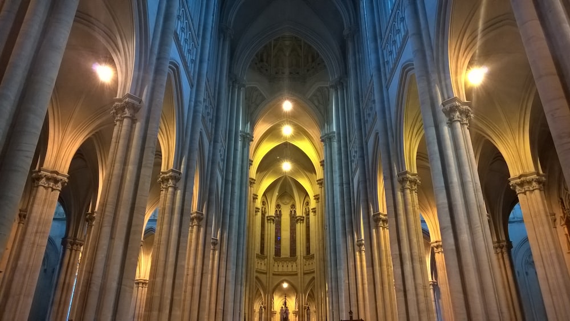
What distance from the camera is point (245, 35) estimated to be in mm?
24750

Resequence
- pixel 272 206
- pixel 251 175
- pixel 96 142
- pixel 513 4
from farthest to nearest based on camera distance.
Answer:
pixel 272 206, pixel 251 175, pixel 96 142, pixel 513 4

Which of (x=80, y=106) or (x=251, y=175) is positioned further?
(x=251, y=175)

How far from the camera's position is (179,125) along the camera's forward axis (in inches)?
512

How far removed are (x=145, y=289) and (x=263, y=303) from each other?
1335 cm

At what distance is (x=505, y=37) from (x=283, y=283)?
30.2m

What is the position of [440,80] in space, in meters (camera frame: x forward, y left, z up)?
(9.81, -3.48, 1.79)

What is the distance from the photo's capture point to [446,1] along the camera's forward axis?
9.67 meters

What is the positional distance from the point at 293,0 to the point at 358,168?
1179 cm

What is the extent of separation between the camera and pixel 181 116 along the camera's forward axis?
13125 millimetres

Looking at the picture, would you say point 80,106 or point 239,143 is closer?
point 80,106

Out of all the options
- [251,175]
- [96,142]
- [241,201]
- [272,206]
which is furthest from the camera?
[272,206]

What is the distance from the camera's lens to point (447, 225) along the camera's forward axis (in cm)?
845

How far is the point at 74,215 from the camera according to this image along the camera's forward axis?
19.6 metres

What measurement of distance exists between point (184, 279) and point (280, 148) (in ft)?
74.1

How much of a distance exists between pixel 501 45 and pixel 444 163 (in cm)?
495

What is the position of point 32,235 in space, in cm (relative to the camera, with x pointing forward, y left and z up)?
(1295, 744, -220)

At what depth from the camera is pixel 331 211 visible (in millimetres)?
26625

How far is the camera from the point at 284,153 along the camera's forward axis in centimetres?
3703

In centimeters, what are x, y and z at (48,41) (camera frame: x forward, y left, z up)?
(564, 304, 153)

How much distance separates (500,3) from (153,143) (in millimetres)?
8500

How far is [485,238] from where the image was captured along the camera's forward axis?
8117 mm
